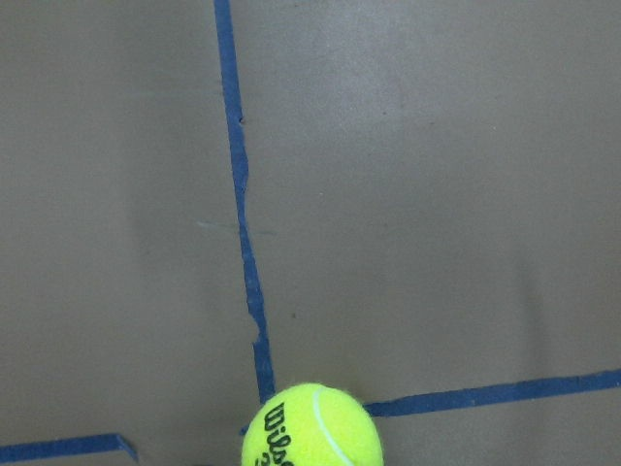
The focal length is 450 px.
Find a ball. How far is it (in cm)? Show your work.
Pixel: (311, 424)
Endpoints: (249, 424), (374, 424)
Apparent size = 374 - 249 = 125 px
True size ≈ 6.1 cm
Depth = focal length · true size / apparent size = 450 · 6.1 / 125 = 22.0 cm
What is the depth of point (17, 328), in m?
0.277
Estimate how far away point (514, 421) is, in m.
0.249
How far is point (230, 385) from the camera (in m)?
0.263
